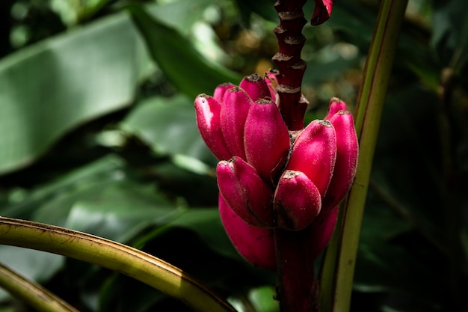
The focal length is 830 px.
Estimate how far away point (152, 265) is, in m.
0.629
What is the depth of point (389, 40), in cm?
67.4
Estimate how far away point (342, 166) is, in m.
0.640
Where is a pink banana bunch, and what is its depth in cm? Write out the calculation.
Pixel: (274, 166)
Edge pixels: (231, 84), (318, 254)
Size in pixels = sqrt((318 - 231)^2 + (254 - 84)^2) = 191 px
Real size: about 14.5 cm
Depth = focal length * real size / size in pixels = 830 * 14.5 / 191 = 63.0 cm
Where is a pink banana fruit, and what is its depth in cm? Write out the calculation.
Pixel: (342, 159)
Edge pixels: (332, 208), (348, 111)
Size in pixels = sqrt((348 - 332)^2 + (208 - 111)^2) = 98 px
Real size: about 7.5 cm
Depth = focal length * real size / size in pixels = 830 * 7.5 / 98 = 63.5 cm
